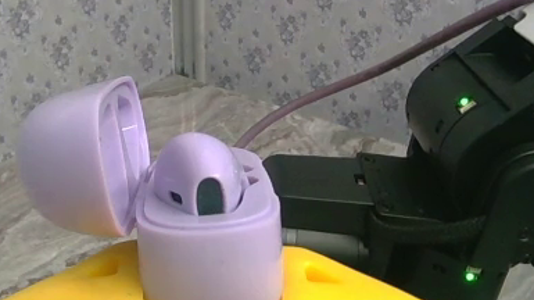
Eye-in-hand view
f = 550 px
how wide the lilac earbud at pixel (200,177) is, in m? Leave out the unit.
0.013
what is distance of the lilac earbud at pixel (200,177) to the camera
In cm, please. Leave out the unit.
7.1
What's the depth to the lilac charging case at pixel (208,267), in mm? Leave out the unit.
67
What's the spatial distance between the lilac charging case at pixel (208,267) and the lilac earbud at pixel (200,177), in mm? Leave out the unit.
11
